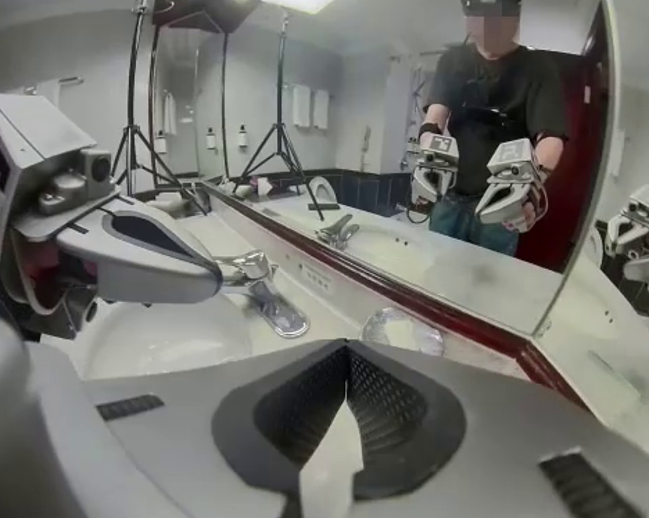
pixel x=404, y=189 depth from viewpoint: 2144 mm
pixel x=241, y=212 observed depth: 658 mm
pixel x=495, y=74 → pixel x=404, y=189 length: 1787 mm
